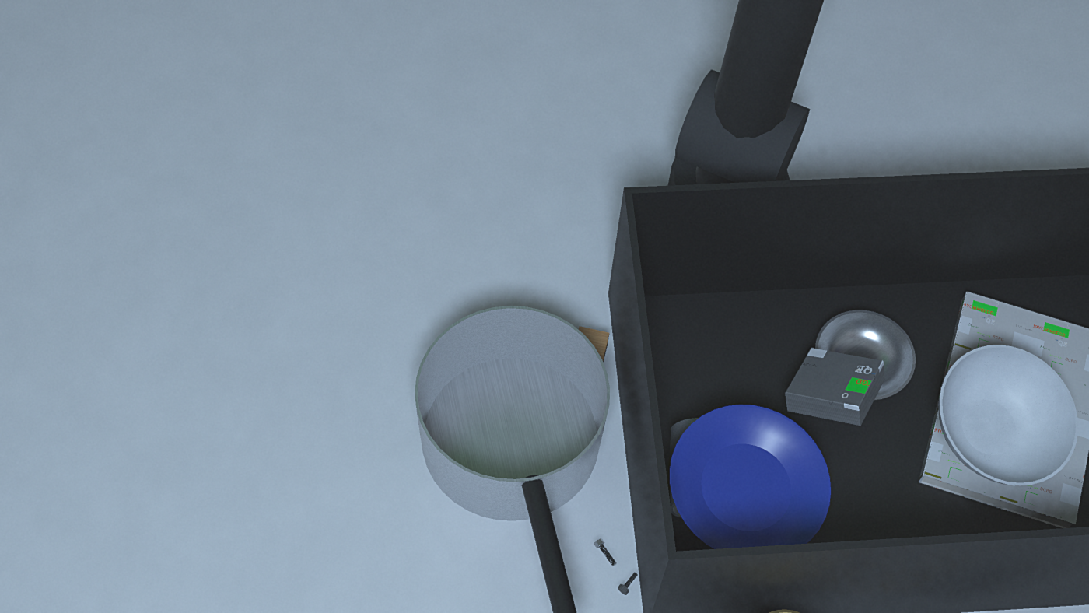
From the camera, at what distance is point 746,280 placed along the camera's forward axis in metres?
1.723

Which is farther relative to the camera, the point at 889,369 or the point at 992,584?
the point at 889,369

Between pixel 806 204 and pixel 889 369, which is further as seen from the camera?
pixel 889 369

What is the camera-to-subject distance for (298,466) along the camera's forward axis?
5.323 ft

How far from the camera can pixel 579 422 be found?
5.430 feet

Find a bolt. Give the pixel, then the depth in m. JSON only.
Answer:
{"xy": [604, 551], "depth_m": 1.581}

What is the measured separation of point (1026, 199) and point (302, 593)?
0.869 meters

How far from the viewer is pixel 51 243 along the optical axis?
5.727 ft

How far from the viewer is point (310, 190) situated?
179.4 cm

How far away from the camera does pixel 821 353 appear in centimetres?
164.7

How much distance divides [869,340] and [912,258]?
104mm

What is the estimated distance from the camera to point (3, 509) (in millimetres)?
1587

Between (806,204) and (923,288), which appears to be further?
(923,288)

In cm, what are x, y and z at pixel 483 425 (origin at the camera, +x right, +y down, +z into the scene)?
(-6.7, 13.0, 164.9)

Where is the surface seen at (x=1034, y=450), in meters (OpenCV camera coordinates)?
(0.527, 0.155, 1.628)

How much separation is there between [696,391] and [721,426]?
0.402 feet

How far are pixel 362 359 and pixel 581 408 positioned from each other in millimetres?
250

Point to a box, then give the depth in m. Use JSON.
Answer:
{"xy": [835, 386], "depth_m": 1.601}

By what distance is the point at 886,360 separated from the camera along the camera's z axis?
1.703 m
